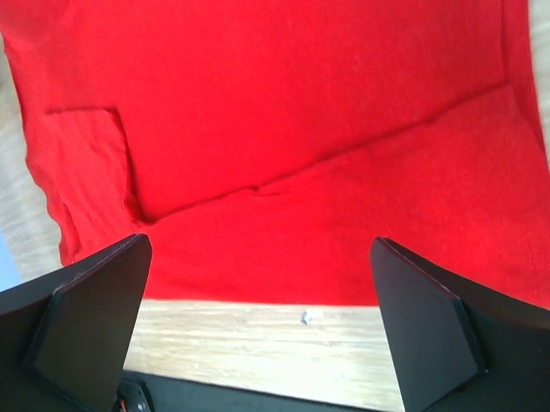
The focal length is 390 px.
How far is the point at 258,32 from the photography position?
0.291 metres

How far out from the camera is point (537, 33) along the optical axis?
20.1 cm

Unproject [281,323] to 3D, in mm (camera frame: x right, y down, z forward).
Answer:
(6, 113, 375)

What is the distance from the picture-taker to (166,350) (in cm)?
51.2

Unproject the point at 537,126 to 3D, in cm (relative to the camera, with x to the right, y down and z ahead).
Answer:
(14.4, -4.4, 21.3)

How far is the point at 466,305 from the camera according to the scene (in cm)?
8.3

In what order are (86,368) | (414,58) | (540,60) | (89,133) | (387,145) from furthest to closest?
(89,133), (387,145), (414,58), (540,60), (86,368)

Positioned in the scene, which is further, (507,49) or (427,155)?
(427,155)

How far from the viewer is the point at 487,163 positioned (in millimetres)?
231

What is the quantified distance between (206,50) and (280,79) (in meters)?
0.078

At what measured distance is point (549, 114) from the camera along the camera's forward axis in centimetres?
21.0

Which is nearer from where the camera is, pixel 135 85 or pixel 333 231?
pixel 333 231

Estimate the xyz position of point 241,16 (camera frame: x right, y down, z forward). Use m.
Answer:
(-0.026, -0.148, 0.295)

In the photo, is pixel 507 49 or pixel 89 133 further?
pixel 89 133

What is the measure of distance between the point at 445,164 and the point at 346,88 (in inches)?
3.26

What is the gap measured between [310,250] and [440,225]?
106 mm

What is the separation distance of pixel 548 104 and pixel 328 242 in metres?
0.170

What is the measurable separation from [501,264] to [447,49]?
5.35 inches

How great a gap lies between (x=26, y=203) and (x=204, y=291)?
15.99 inches

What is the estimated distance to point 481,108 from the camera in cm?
22.3

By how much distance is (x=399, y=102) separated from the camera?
0.250m

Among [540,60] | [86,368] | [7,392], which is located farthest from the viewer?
[540,60]

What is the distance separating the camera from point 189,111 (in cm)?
35.5
